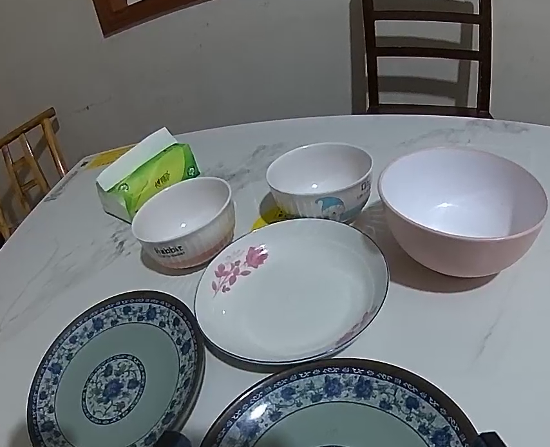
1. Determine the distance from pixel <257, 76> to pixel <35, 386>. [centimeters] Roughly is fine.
112cm
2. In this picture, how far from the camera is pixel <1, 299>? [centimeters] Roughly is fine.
51cm
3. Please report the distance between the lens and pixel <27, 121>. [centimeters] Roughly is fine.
145cm
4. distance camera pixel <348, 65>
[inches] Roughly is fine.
45in
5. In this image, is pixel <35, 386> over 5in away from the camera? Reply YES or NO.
YES
